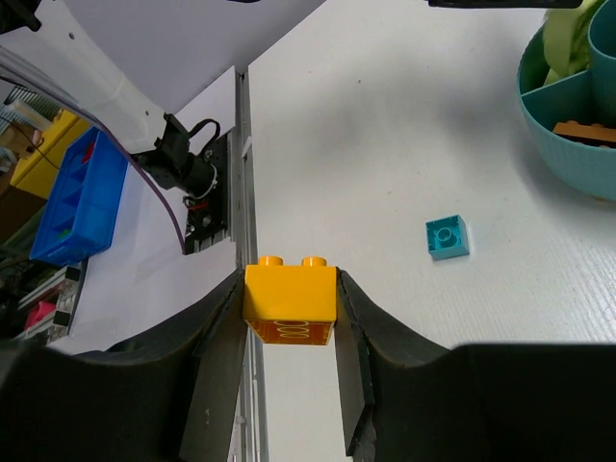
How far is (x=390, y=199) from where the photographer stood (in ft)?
1.389

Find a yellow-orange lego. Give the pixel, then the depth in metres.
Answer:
(290, 299), 0.127 metres

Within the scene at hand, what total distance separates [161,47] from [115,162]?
1.056ft

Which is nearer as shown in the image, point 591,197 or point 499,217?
point 591,197

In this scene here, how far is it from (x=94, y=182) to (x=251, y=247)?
538 millimetres

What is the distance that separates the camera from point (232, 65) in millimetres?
804

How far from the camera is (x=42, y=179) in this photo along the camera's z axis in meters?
3.554

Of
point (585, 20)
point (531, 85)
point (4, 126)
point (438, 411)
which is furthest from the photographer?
point (4, 126)

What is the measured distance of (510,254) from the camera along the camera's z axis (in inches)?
12.72

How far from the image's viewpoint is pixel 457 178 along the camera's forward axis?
1.254ft

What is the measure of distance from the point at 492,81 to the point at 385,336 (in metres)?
0.410

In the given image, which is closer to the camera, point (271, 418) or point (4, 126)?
point (271, 418)

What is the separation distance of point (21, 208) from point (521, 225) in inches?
177.02

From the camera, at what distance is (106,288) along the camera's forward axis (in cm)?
76.8

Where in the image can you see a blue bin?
[78,197]

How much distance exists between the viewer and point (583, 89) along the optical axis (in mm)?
257

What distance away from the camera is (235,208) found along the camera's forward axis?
595 millimetres

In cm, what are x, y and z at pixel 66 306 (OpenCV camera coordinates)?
(-53.6, 15.5, 82.9)

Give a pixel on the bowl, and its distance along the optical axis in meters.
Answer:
(568,144), 0.239 meters

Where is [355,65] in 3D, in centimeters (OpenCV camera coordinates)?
(7.0, -25.2, 55.3)
